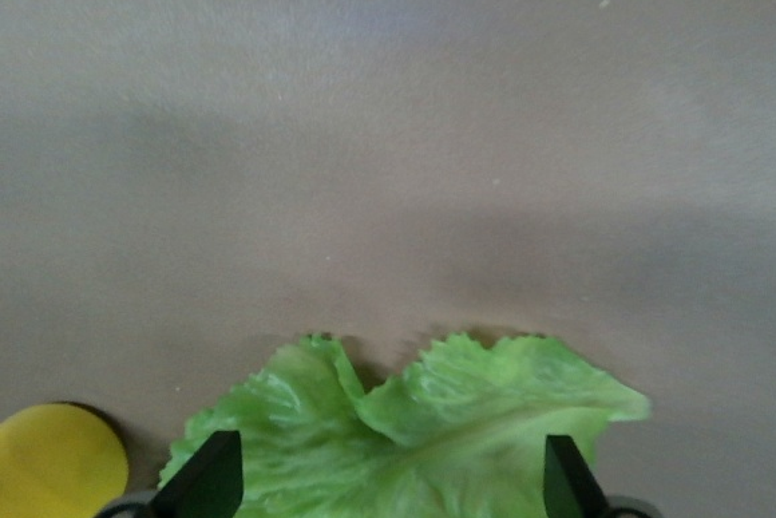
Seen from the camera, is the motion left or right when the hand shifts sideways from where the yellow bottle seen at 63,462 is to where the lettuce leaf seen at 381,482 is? Right
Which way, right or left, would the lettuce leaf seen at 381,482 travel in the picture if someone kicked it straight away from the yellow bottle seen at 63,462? Right
